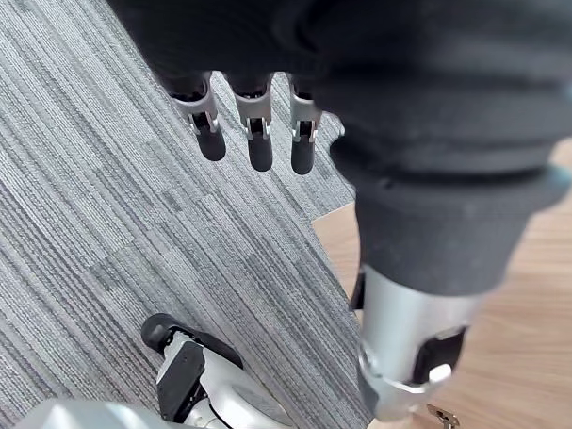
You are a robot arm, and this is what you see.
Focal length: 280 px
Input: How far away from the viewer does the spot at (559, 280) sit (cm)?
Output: I'd estimate 25.0 centimetres.
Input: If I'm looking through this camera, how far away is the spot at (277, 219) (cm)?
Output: Somewhere near 62.2 centimetres.
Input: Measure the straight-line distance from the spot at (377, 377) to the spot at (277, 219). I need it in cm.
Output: I'd say 55.4 centimetres.
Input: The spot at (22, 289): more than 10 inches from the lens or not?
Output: Yep.
